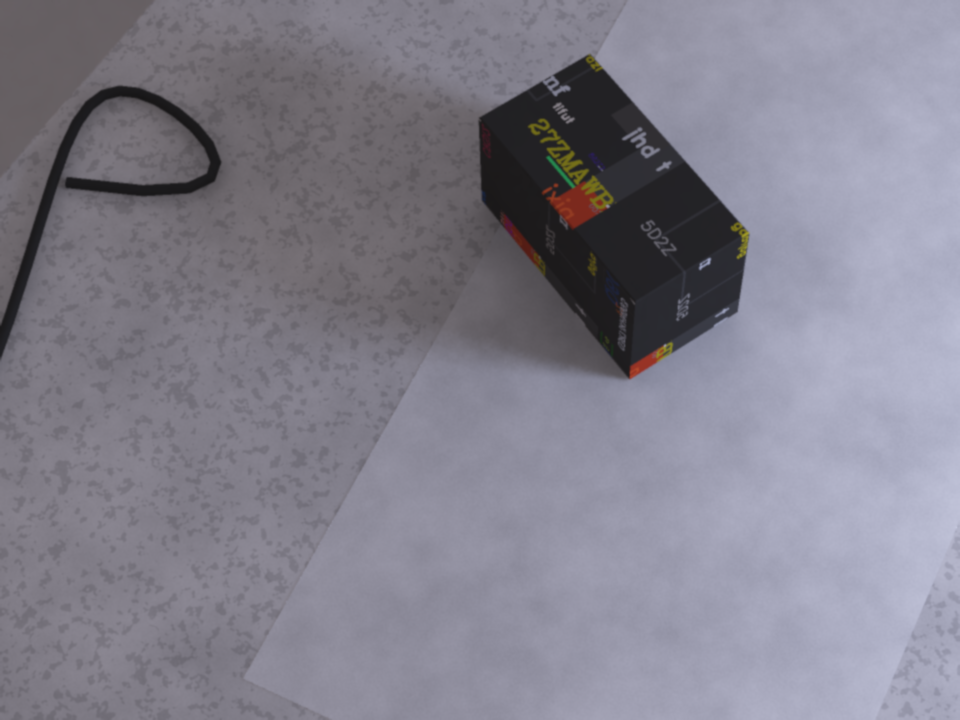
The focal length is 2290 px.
(1) How far is the box near <611, 215> from me, looking through this camera, in inches? Digits only.
Solution: 42.0
(2) what is distance of point <530, 185> to the camera
Give it in inches. Digits only.
Solution: 42.7
(3) how far is it point <585, 165> to the box near <611, 215>
Give it in inches. Digits only.
Solution: 1.2
